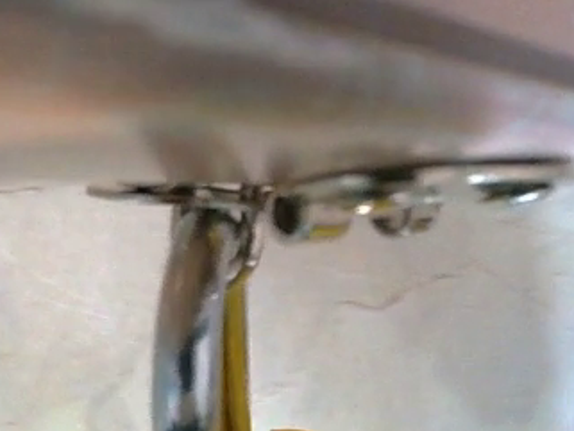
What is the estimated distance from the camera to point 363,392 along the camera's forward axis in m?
0.18

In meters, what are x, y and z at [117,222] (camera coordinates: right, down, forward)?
(-0.031, 0.001, 0.124)

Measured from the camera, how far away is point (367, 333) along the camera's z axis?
0.18 metres

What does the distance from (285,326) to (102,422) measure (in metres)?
0.05

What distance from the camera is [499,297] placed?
23.8 centimetres

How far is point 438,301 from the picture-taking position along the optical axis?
20.9cm

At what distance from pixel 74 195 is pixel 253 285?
0.05m

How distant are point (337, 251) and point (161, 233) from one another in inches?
2.14

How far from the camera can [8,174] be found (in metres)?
0.11

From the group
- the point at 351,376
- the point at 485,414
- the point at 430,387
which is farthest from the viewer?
the point at 485,414

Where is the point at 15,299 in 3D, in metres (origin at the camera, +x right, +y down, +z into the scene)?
(-0.044, 0.014, 0.110)

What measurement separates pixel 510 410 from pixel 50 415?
0.590 feet

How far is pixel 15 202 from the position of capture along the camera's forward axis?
0.11 m

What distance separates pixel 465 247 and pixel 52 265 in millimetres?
140

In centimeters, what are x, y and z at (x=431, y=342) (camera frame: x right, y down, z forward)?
(4.1, 3.7, 20.8)

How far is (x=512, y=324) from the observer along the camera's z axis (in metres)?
0.25

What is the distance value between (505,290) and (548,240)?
3.6 centimetres

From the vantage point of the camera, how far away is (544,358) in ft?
0.88

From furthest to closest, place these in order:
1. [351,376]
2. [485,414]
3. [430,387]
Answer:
1. [485,414]
2. [430,387]
3. [351,376]

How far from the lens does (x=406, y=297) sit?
7.75 inches

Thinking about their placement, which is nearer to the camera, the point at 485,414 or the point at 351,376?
the point at 351,376
